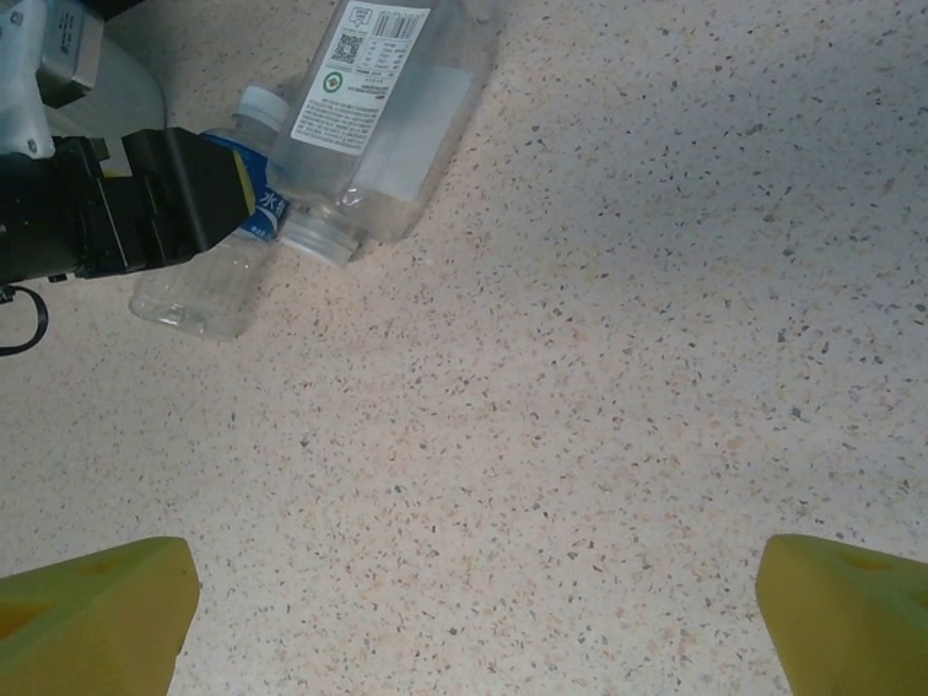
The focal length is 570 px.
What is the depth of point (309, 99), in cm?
31.7
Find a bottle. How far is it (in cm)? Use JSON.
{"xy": [395, 80], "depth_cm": 29.1}
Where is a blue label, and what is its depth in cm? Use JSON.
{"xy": [271, 206], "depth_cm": 33.5}
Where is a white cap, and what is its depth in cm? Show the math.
Pixel: (311, 235)
Edges: (285, 223), (352, 254)
Apparent size = sqrt((352 - 285)^2 + (254 - 223)^2) = 74 px
Real size: about 4.1 cm
Distance from the camera = focal length * real size / apparent size = 570 * 4.1 / 74 = 31.6 cm
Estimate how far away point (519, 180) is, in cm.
30.5
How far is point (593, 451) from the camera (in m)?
0.257
